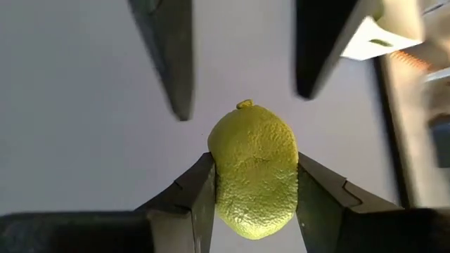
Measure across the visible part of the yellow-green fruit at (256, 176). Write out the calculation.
Actual span ≈ 6.3 cm
Endpoints: (246, 100), (264, 236)
Span in pixels = √((264 - 246)² + (236 - 100)²) = 137 px
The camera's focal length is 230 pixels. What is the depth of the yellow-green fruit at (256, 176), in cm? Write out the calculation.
Depth = focal length · actual span / span in pixels = 230 · 6.3 / 137 = 10.6 cm
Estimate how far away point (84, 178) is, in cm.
18.7
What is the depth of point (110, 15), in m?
0.223
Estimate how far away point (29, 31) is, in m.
0.190
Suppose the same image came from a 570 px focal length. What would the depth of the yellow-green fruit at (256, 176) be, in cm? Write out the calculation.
Depth = focal length · actual span / span in pixels = 570 · 6.3 / 137 = 26.2 cm
